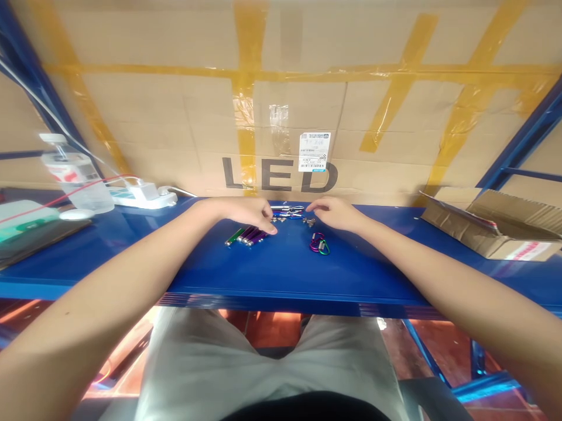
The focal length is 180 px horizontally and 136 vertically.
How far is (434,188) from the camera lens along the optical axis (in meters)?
0.54

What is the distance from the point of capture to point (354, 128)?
0.44 metres

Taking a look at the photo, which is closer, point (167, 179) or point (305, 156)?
point (305, 156)

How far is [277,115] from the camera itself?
44.0cm

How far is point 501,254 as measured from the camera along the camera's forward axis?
324 mm

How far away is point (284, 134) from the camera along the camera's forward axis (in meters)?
0.47

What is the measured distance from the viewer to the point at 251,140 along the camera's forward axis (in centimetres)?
48.3

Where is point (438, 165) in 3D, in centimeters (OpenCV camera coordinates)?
(43.5, -16.5, 50.4)

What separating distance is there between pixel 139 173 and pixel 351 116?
613 millimetres

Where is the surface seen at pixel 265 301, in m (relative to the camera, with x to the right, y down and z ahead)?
(-0.037, 0.290, 0.442)

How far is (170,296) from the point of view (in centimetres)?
44.5

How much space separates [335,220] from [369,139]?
31.2 cm

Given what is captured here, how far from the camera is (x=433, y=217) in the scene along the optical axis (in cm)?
45.1

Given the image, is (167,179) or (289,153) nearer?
(289,153)

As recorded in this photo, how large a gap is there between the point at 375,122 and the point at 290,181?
276 mm

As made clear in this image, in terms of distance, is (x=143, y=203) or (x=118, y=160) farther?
(x=118, y=160)

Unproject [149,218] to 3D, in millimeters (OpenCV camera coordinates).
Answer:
(-363, 28, 516)

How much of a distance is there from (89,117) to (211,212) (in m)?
0.51

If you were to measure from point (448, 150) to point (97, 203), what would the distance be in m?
0.90

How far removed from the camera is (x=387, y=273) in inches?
11.97

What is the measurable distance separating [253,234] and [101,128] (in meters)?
0.54
